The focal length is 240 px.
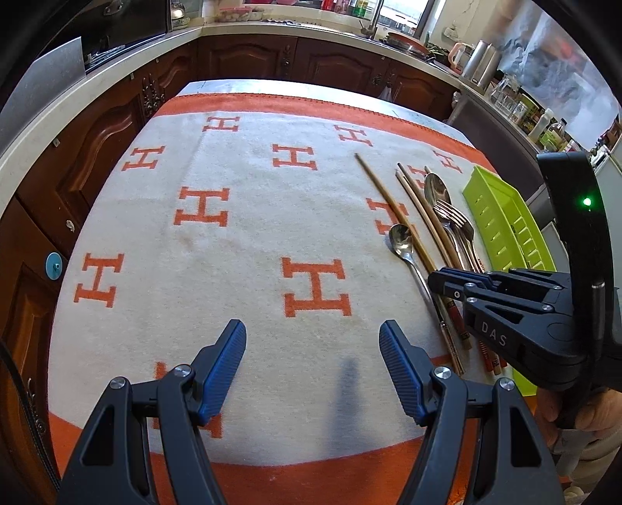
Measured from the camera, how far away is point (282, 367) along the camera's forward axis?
5.32 inches

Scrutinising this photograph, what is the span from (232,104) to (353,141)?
0.614 ft

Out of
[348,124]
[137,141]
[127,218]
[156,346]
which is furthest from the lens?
[348,124]

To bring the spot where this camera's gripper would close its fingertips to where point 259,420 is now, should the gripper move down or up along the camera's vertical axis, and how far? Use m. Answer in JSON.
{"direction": "down", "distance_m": 0.057}

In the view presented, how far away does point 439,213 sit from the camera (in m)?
0.224

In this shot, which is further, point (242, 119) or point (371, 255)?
point (242, 119)

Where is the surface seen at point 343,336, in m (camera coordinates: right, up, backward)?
(0.022, -0.049, -0.152)

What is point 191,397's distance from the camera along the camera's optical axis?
0.066 m

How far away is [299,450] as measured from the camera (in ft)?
0.360

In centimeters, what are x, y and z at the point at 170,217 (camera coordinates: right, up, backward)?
(-11.5, 3.8, -17.1)

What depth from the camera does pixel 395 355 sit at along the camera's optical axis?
0.305 ft

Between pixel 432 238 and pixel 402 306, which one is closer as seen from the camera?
pixel 402 306

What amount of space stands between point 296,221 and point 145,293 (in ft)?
0.426

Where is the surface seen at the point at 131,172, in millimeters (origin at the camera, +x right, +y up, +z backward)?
(-189, 96, -188)

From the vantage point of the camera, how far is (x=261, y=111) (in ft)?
0.921

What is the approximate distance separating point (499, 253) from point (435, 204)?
0.320ft

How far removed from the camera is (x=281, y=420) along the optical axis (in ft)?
0.388

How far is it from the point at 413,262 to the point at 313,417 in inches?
5.71

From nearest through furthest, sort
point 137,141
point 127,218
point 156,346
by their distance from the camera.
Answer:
point 156,346
point 127,218
point 137,141

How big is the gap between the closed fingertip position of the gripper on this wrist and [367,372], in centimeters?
5.5

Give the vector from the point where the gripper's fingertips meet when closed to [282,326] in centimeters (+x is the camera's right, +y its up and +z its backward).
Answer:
(-1.7, -0.6, -1.7)

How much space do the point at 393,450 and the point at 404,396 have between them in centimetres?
8.3

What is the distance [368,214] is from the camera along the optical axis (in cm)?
21.2

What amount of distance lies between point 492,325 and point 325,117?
32.8 cm

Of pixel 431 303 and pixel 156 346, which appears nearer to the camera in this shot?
pixel 156 346

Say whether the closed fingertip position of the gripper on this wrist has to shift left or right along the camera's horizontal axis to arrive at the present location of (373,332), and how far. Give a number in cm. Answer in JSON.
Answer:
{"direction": "right", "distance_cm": 4.5}

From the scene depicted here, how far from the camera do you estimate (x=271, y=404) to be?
0.402 ft
